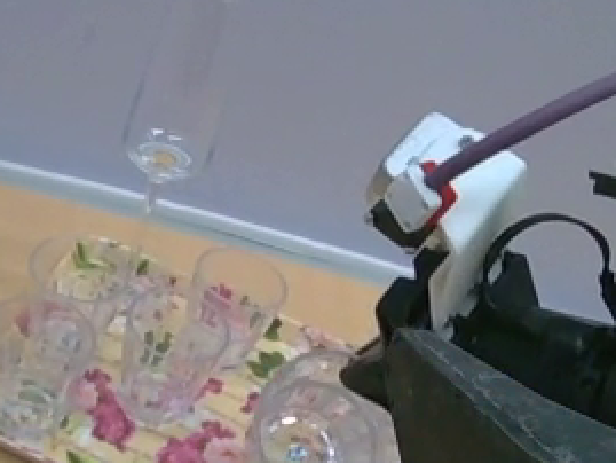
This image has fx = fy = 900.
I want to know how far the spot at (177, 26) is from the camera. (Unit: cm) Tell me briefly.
66.2 centimetres or so.
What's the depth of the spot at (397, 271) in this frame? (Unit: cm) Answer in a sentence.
I'd say 81.6 centimetres.
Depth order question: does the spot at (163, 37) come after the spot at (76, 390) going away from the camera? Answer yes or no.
yes
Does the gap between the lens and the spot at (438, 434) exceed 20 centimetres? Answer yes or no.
no
